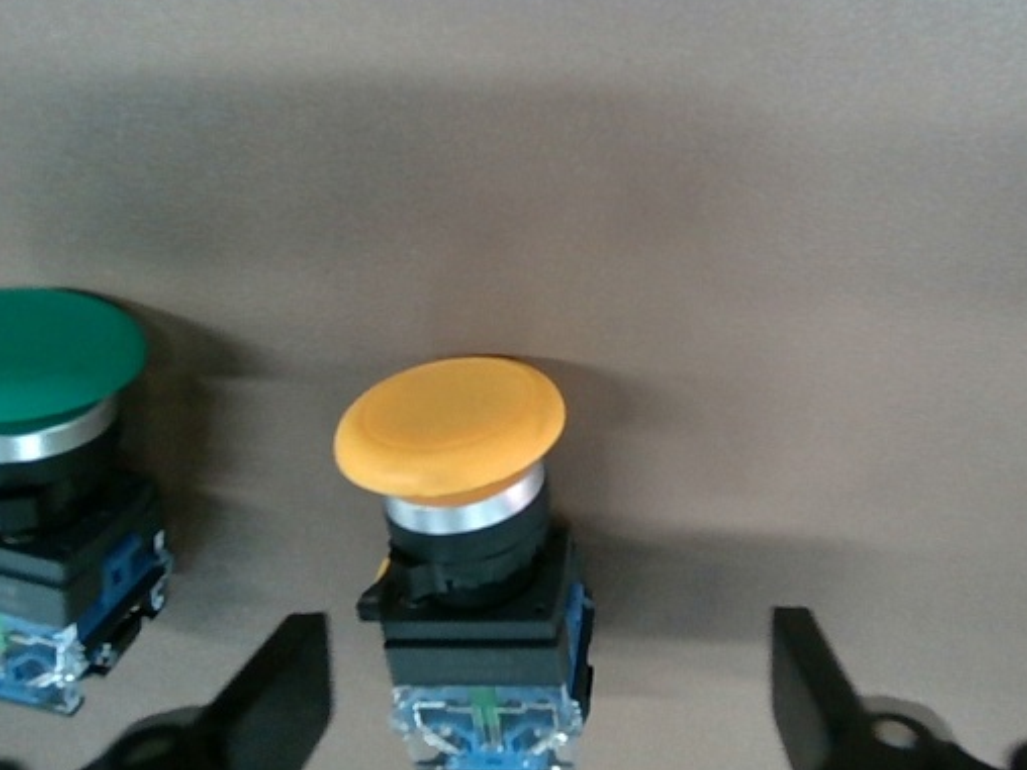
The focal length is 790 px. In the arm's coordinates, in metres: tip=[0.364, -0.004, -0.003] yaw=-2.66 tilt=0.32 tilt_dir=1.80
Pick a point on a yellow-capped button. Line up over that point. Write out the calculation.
Yellow-capped button: at (445, 431)
Where the gripper would land: (553, 630)
Error right in the picture ≈ -0.013 m
Error up in the picture ≈ 0.057 m
Picture right, in the arm's axes = (cos(yaw), sin(yaw)) = (cos(-2.66), sin(-2.66)) = (-0.886, -0.463)
Picture up, in the arm's axes = (-sin(yaw), cos(yaw)) = (0.463, -0.886)
Move = error right × picture right + error up × picture up = -0.013 × (-0.886, -0.463) + 0.057 × (0.463, -0.886) = (0.038, -0.044) m
Target = tip + move = (0.364, -0.004) + (0.038, -0.044) = (0.402, -0.048) m
Length of the move = √(0.038² + (-0.044)²) = 0.058 m
Lined up to begin with (within 0.02 m)? 0.058 ≥ 0.02, so no
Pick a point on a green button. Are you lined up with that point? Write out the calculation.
Green button: at (37, 354)
Where the gripper would land: (553, 630)
Error right in the picture ≈ -0.085 m
Error up in the picture ≈ 0.068 m
Picture right, in the arm's axes = (cos(yaw), sin(yaw)) = (cos(-2.66), sin(-2.66)) = (-0.886, -0.463)
Picture up, in the arm's axes = (-sin(yaw), cos(yaw)) = (0.463, -0.886)
Move = error right × picture right + error up × picture up = -0.085 × (-0.886, -0.463) + 0.068 × (0.463, -0.886) = (0.107, -0.021) m
Target = tip + move = (0.364, -0.004) + (0.107, -0.021) = (0.471, -0.025) m
Length of the move = √(0.107² + (-0.021)²) = 0.109 m
Lined up (within 0.02 m)? 0.109 ≥ 0.02, so no
